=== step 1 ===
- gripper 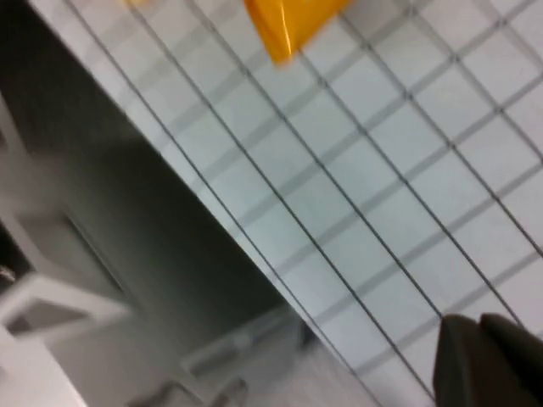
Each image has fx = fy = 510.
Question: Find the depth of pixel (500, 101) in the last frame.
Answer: 337 mm

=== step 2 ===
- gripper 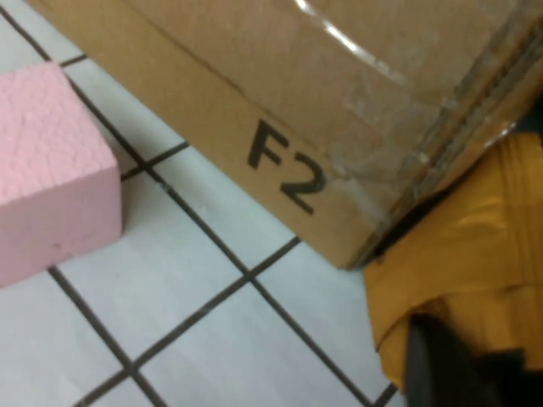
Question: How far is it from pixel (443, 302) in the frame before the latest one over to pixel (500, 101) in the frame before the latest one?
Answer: 139 mm

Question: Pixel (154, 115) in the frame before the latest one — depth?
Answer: 389 mm

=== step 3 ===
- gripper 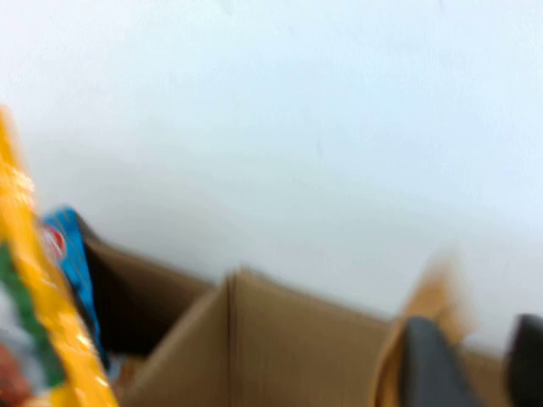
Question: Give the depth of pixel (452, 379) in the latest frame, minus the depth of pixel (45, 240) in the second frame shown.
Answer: -37 mm

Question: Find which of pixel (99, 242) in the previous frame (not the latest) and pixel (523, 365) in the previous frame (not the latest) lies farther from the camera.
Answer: pixel (99, 242) in the previous frame (not the latest)

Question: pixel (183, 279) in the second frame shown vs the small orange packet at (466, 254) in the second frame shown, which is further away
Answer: pixel (183, 279) in the second frame shown

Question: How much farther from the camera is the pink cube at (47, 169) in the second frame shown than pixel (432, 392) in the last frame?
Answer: 28 mm

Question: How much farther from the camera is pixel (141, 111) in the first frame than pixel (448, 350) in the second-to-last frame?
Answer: 294 mm

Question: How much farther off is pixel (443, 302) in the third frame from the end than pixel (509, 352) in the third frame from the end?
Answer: 260 mm

